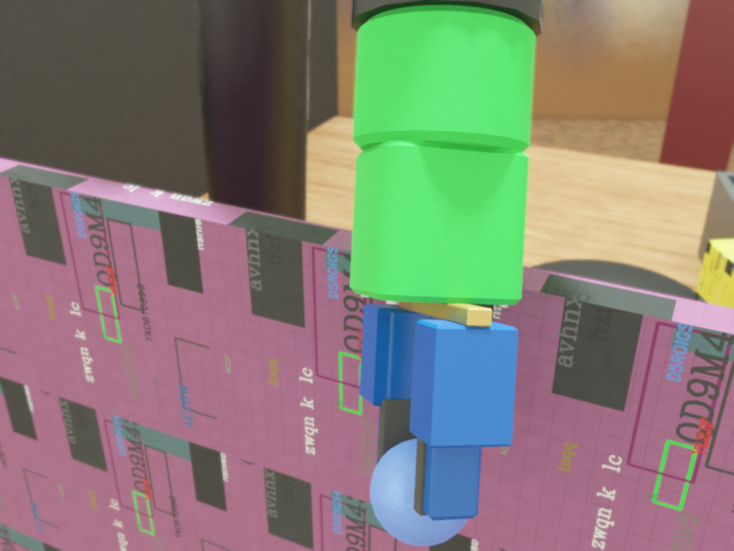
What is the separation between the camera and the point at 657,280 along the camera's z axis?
0.99m

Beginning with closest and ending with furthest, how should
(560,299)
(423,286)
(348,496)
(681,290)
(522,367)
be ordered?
(423,286), (560,299), (522,367), (348,496), (681,290)

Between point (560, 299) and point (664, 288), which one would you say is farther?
point (664, 288)

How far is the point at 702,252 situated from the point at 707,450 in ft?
2.67

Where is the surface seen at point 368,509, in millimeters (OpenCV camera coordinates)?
(1, 125, 425)

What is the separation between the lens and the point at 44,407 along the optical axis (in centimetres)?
51.4

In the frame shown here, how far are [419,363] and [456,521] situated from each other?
0.07 m

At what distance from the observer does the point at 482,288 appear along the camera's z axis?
0.28m

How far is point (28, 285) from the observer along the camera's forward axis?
0.47 m

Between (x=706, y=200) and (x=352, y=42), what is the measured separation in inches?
117.41

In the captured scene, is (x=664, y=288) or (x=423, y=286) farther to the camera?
(x=664, y=288)

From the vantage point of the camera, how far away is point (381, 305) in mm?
332

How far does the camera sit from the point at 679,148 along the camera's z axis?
211.7cm

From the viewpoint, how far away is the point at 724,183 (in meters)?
1.00

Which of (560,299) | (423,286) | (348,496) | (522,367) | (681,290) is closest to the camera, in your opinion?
(423,286)

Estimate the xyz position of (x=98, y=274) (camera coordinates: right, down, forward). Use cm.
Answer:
(-14.7, -0.1, 43.5)

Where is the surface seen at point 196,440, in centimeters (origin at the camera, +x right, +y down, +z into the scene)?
(-10.0, 9.6, 46.2)

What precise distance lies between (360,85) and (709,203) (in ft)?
2.92

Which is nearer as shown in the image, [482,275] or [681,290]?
[482,275]

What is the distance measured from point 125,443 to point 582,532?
11.04 inches

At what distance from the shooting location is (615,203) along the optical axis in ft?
4.09

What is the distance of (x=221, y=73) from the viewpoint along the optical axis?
486 mm

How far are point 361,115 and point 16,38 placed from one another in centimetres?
73.7
